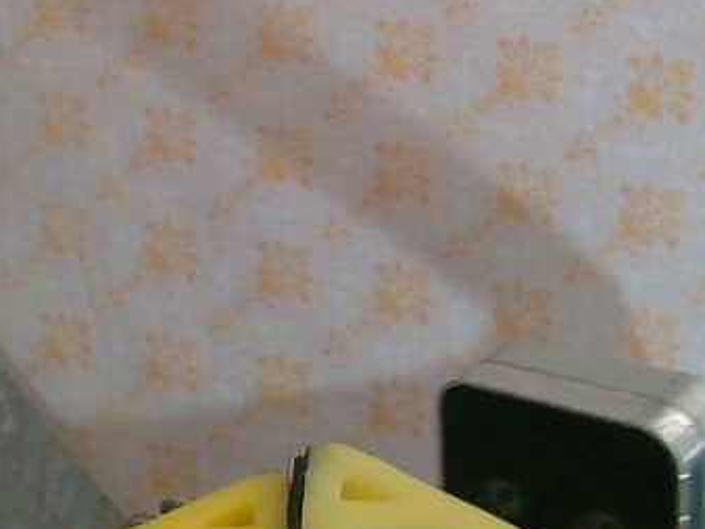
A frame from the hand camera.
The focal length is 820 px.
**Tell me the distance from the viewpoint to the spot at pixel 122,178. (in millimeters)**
660 mm

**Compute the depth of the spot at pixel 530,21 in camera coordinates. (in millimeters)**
611 mm

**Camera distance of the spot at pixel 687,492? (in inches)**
5.2 in

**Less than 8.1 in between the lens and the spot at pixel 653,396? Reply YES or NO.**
YES

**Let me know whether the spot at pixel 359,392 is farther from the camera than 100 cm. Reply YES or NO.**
NO

